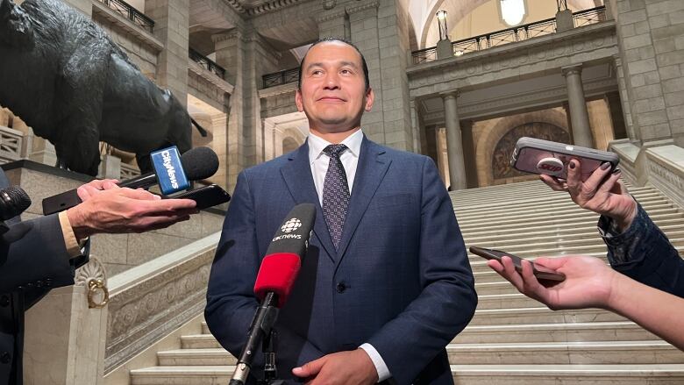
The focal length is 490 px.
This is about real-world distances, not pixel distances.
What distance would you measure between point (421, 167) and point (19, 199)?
1349mm

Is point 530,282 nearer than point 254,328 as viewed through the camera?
No

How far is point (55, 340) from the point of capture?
11.2 ft

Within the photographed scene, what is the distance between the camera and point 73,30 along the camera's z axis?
5.95 meters

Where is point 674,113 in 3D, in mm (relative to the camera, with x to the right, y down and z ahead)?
(9818, -2328, 14352)

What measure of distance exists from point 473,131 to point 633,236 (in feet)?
84.6

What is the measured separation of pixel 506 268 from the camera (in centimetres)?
136

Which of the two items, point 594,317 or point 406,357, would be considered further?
point 594,317

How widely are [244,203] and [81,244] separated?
587 mm

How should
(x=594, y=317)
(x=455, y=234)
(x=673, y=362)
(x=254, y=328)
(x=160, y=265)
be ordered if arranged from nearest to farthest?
(x=254, y=328)
(x=455, y=234)
(x=673, y=362)
(x=594, y=317)
(x=160, y=265)

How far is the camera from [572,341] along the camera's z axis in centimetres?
403

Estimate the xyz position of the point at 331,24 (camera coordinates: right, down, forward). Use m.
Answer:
(-0.45, -6.83, 19.83)

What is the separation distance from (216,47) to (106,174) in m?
13.5

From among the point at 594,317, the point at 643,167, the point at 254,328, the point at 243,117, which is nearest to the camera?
the point at 254,328

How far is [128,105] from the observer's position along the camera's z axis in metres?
6.68

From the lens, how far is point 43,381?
332cm

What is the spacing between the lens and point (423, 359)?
1.56 m

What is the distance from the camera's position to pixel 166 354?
4824 mm

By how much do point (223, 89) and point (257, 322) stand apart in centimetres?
1998

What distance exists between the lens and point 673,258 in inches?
67.1

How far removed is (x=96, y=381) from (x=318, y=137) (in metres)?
2.87

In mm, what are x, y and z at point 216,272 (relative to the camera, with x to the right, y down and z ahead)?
(-467, 296, 1806)

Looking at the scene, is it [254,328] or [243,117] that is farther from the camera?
[243,117]
